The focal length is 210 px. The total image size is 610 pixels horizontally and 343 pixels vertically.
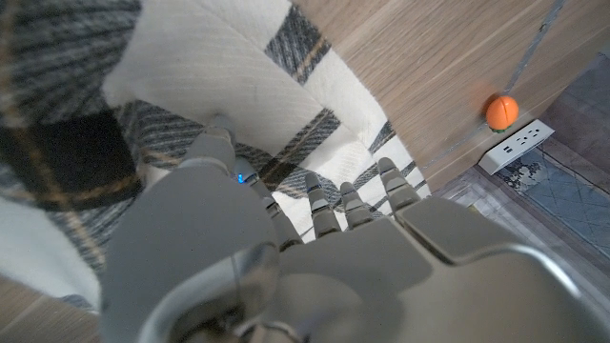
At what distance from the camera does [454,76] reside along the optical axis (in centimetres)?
17.9

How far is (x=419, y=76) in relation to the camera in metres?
0.161

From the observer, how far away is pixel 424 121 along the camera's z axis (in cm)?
20.5

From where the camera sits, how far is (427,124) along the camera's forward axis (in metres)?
0.211

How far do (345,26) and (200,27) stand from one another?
0.231 ft

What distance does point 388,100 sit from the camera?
16.3 centimetres

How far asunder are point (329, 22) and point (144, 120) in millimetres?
100

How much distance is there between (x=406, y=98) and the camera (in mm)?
171

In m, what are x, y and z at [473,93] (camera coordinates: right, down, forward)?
(0.172, -0.076, 0.211)

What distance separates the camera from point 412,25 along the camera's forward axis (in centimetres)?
12.7

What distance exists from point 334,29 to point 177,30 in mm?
72

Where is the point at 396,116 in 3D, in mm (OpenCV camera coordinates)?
(83, -47, 181)

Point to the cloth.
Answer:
(239, 87)

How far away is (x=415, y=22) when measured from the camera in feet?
0.417

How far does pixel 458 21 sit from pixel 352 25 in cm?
8.7
